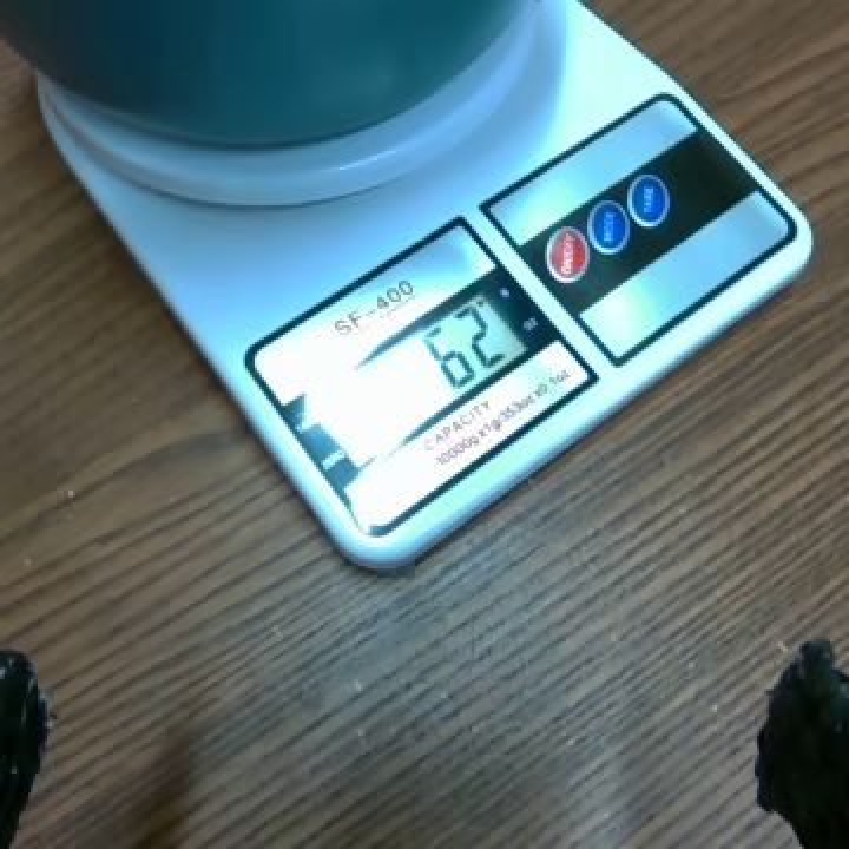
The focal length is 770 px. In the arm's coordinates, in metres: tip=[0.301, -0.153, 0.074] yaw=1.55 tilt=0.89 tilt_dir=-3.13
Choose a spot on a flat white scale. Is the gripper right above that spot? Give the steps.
Flat white scale: pixel (227, 286)
Spot straight below the gripper: (424, 734)
Gap right in the image: about -0.050 m
Gap up in the image: about 0.103 m
Image right, in the arm's axes = (cos(yaw), sin(yaw)) = (cos(1.55), sin(1.55)) = (0.021, 1.000)
Image up, in the arm's axes = (-sin(yaw), cos(yaw)) = (-1.000, 0.021)
Move = gap right * image right + gap up * image up = -0.050 * (0.021, 1.000) + 0.103 * (-1.000, 0.021) = (-0.104, -0.048) m
Goal = tip + move = (0.301, -0.153) + (-0.104, -0.048) = (0.197, -0.201) m
Length of the move = sqrt((-0.104)^2 + (-0.048)^2) = 0.115 m
Lined up (within 0.02 m)? 0.115 >= 0.02, so no
